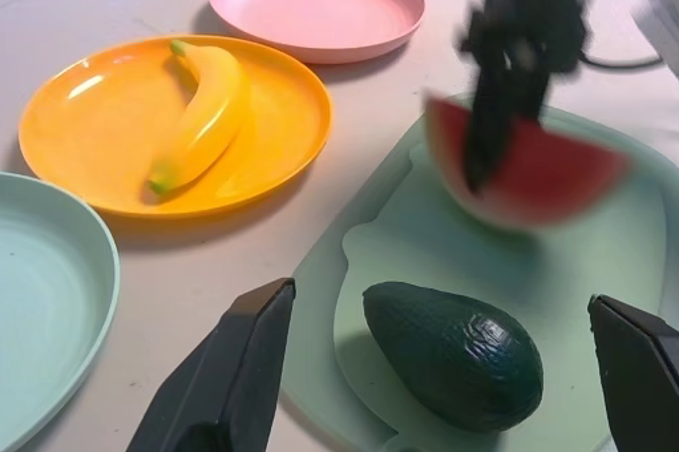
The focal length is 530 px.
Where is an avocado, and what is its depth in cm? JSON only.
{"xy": [461, 355], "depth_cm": 22.1}
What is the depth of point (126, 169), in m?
0.349
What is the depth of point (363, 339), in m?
0.283
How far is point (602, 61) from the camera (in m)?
0.487
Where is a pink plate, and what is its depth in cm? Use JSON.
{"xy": [323, 9], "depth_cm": 49.5}
